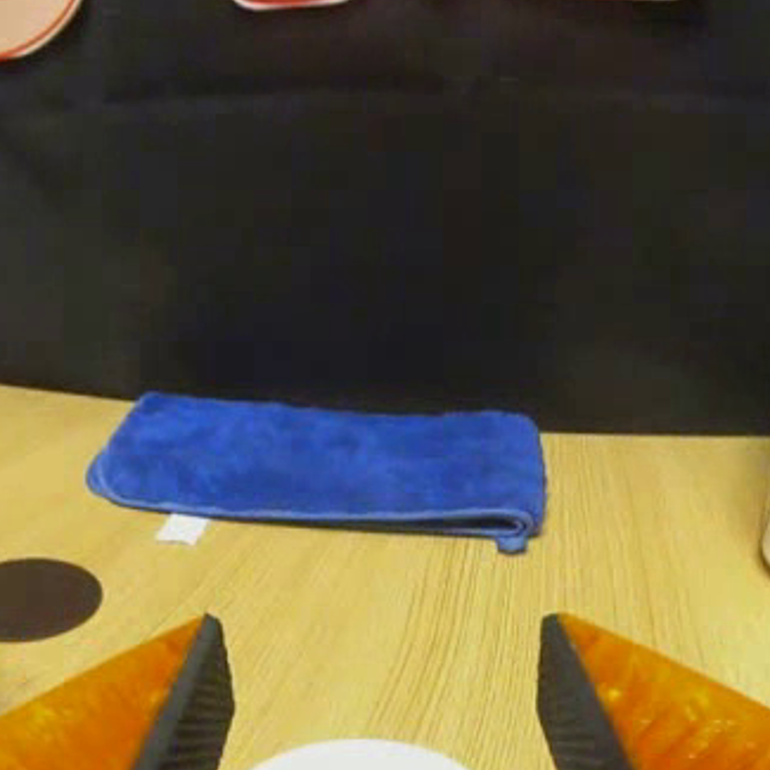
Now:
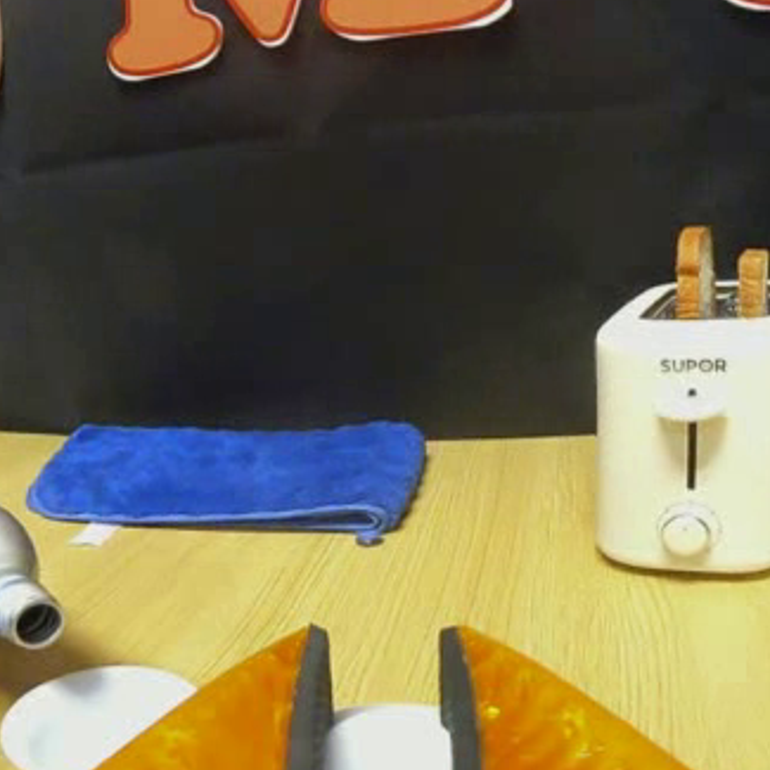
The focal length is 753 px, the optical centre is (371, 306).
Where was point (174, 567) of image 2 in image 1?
[296, 574]
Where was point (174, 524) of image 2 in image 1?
[280, 521]
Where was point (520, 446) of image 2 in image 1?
[633, 444]
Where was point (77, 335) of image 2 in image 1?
[146, 290]
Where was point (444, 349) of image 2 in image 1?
[576, 338]
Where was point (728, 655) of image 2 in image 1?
out of view
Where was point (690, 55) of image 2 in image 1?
out of view
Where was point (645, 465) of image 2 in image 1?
out of view
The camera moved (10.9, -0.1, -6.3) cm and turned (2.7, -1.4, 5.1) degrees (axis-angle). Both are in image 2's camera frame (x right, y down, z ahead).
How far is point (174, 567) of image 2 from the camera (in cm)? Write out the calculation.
Same point in image 1: (296, 574)
Lens distortion: too large to triangulate
Depth ~ 45.7 cm
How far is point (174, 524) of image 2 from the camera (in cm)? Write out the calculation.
Same point in image 1: (280, 521)
Lens distortion: too large to triangulate
Depth ~ 52.0 cm
